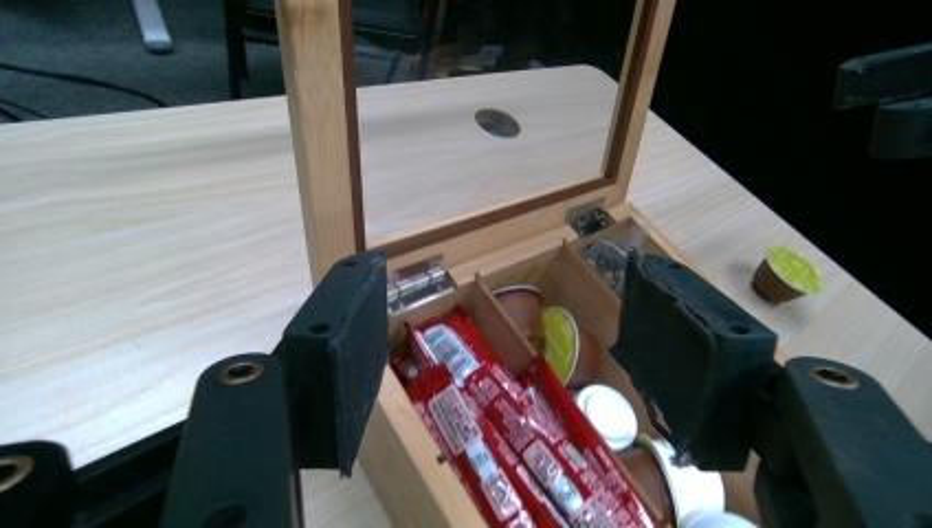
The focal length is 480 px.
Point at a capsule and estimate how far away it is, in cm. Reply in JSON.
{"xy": [788, 273], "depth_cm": 41.0}
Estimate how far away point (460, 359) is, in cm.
23.1
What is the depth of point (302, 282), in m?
0.307
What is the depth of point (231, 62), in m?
1.017
